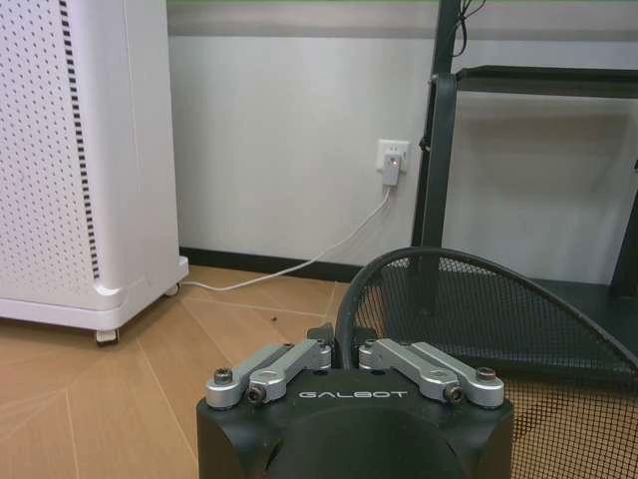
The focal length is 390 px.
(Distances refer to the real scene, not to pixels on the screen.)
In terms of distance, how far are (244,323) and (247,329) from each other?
2.9 centimetres

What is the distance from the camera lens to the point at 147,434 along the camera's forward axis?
60.9 centimetres

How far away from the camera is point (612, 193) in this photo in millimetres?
1021

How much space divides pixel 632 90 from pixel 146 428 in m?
1.11

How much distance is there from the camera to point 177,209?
125.4 cm

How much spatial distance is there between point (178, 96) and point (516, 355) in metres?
1.09

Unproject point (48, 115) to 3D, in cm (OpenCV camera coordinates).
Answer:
(-46.1, -22.3, 66.6)

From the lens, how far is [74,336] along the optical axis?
0.85 m

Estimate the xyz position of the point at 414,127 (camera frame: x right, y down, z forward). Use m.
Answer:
(0.260, -0.322, 1.062)

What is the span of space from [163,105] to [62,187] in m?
0.30

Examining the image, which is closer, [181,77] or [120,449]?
[120,449]

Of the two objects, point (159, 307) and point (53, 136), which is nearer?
point (53, 136)

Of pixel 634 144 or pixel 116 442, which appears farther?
pixel 634 144

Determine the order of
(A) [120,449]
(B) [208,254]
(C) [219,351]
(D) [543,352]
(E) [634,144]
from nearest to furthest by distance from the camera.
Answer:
(A) [120,449]
(D) [543,352]
(C) [219,351]
(E) [634,144]
(B) [208,254]

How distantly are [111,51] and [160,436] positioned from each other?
0.66m

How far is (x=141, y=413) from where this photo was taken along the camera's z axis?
2.130ft

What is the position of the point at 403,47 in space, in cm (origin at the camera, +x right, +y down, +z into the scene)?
(22.0, -51.4, 101.1)

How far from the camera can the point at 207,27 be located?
107.9 centimetres

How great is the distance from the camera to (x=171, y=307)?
1.01 m

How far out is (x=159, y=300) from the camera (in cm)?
104.1

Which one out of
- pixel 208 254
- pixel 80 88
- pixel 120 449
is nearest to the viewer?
pixel 120 449

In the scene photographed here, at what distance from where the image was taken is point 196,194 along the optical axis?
48.34 inches

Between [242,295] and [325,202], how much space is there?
1.185 feet
